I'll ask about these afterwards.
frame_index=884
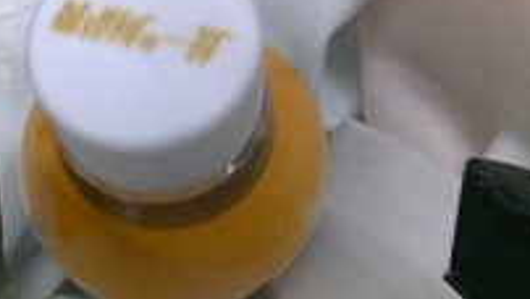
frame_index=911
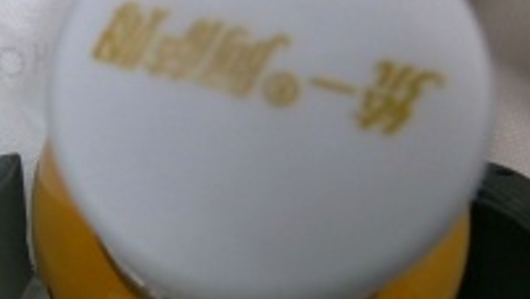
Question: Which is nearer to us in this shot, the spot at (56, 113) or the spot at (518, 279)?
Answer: The spot at (56, 113).

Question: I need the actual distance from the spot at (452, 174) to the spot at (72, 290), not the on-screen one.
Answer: 4.2 cm.

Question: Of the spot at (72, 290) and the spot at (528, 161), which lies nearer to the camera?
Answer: The spot at (72, 290).

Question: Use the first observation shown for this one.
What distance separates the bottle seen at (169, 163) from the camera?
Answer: 6.9 cm.

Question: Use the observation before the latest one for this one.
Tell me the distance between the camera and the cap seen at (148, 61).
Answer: 6.6 cm.

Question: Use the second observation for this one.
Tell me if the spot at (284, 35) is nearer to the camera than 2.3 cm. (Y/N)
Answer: N.

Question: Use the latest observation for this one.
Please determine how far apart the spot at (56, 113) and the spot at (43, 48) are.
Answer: 12.7 cm.

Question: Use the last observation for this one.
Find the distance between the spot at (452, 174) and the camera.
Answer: 3.5 cm.

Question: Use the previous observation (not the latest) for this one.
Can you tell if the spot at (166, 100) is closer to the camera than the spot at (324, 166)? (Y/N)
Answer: Y.

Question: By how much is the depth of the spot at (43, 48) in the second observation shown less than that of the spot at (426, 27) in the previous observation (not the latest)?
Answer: 3.1 cm.

